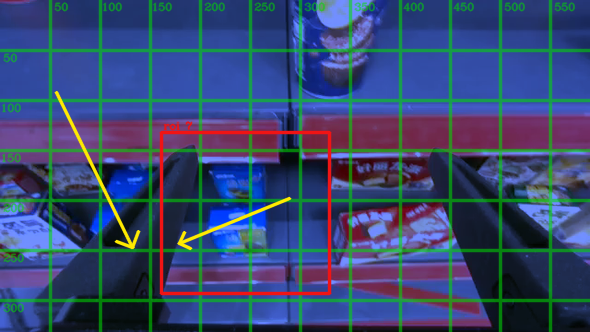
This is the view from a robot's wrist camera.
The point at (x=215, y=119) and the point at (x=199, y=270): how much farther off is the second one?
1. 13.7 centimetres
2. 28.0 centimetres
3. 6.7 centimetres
2
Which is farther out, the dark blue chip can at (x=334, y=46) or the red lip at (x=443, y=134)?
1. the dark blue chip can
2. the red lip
2
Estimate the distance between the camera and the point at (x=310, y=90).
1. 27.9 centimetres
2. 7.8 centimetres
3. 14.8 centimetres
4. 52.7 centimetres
1
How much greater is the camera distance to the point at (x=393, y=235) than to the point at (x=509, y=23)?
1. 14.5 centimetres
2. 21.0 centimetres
1
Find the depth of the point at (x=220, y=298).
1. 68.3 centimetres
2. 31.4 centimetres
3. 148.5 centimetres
1
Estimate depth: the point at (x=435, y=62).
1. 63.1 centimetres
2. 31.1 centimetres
2
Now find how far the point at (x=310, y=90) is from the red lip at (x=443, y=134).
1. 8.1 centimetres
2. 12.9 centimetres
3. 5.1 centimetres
2
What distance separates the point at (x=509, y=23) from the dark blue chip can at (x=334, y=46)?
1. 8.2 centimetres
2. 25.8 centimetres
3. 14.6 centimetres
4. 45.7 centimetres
2
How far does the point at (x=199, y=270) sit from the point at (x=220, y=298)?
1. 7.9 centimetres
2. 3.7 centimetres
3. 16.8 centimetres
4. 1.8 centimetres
3
